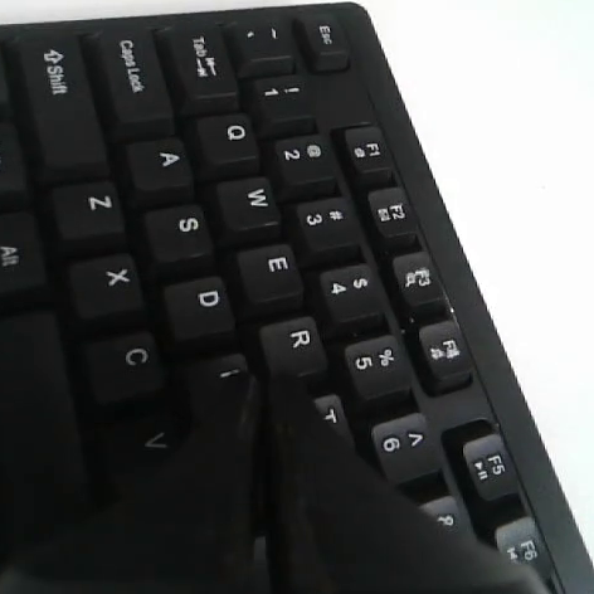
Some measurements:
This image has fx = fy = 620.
- The gripper should point straight at the keyboard at column 120, row 213. How far must it move in each in-plane direction?
(1) right: 1.3 in, down: 1.4 in
(2) left: 1.3 in, down: 1.4 in
(3) left: 1.3 in, up: 1.4 in
(4) right: 1.3 in, up: 1.4 in
- (3) left: 1.3 in, up: 1.4 in
- distance from camera to the keyboard at column 120, row 213?
(1) 2.8 in
(2) 1.4 in
(3) 5.8 in
(4) 11.7 in
- (3) 5.8 in
